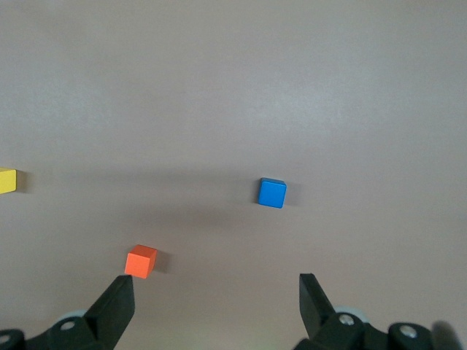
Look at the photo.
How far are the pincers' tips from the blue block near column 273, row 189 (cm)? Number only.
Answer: 41.5
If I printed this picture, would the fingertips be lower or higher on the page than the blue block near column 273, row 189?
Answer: lower
